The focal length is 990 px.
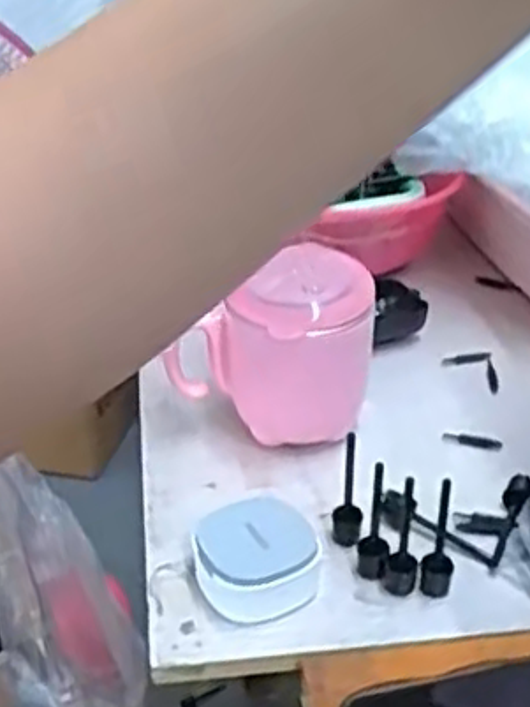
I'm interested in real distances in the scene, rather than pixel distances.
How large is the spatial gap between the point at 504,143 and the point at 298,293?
0.593 ft

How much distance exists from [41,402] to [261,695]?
1.116 m

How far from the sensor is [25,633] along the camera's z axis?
30.78 inches

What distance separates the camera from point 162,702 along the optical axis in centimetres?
124.7

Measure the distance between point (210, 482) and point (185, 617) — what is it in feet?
0.303

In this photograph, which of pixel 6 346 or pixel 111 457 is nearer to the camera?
pixel 6 346

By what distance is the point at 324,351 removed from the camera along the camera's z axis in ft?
1.660

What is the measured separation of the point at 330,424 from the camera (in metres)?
0.535

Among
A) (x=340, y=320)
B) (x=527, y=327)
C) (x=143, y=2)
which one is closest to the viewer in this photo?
(x=143, y=2)

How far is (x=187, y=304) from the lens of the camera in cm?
22.8

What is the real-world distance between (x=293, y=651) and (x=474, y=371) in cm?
24.8

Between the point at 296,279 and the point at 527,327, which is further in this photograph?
the point at 527,327

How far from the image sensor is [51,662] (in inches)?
30.92

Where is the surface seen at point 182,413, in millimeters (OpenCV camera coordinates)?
(-48, 35, 571)

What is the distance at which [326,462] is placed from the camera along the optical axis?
536mm

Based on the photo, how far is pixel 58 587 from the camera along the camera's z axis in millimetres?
991

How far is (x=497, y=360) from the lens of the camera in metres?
0.621

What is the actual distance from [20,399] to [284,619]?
0.247m

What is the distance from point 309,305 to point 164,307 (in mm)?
278

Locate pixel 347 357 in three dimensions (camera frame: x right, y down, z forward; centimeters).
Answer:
(4.3, 0.2, 51.3)

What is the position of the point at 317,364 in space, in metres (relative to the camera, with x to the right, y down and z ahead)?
(0.027, 0.005, 0.510)

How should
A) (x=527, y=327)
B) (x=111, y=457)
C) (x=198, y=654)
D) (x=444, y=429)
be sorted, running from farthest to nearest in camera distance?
1. (x=111, y=457)
2. (x=527, y=327)
3. (x=444, y=429)
4. (x=198, y=654)

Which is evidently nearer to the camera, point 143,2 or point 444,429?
point 143,2
